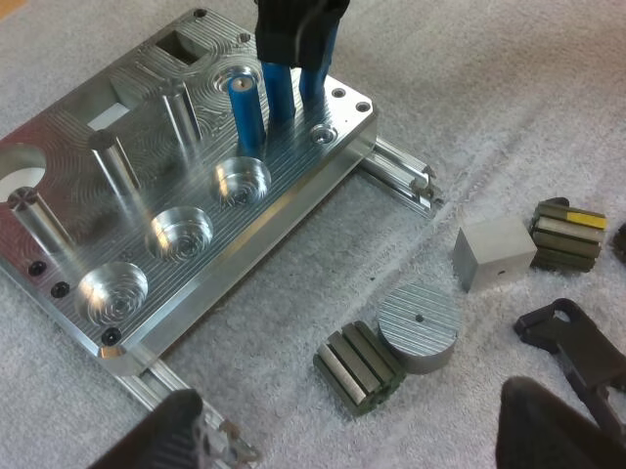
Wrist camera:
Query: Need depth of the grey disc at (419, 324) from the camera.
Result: ~34.7 cm
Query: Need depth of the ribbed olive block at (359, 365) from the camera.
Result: ~32.7 cm
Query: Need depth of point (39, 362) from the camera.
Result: ~36.9 cm
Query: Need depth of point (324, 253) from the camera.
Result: ~40.5 cm
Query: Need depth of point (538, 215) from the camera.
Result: ~38.4 cm
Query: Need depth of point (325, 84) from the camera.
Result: ~41.2 cm
